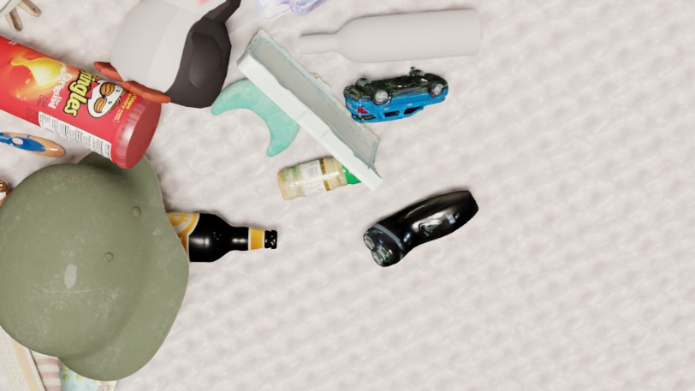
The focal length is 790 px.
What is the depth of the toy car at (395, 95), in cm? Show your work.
Edge pixels: (345, 106), (448, 85)
Actual size ≈ 11.8 cm
Size in pixels = √((448 − 345)² + (106 − 85)²) = 105 px
Distance from the camera = focal length × actual size ÷ size in pixels = 790 × 11.8 ÷ 105 = 88.8 cm
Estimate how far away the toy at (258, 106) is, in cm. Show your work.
Edge pixels: (222, 90), (291, 143)
Actual size ≈ 10.2 cm
Size in pixels = √((291 − 222)² + (143 − 90)²) = 87 px
Distance from the camera = focal length × actual size ÷ size in pixels = 790 × 10.2 ÷ 87 = 92.6 cm
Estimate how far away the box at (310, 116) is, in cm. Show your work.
Edge pixels: (242, 54), (382, 182)
Actual size ≈ 20.8 cm
Size in pixels = √((382 − 242)² + (182 − 54)²) = 190 px
Distance from the camera = focal length × actual size ÷ size in pixels = 790 × 20.8 ÷ 190 = 86.5 cm
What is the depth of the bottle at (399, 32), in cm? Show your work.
Edge pixels: (297, 45), (481, 30)
Actual size ≈ 20.6 cm
Size in pixels = √((481 − 297)² + (45 − 30)²) = 185 px
Distance from the camera = focal length × actual size ÷ size in pixels = 790 × 20.6 ÷ 185 = 88.0 cm
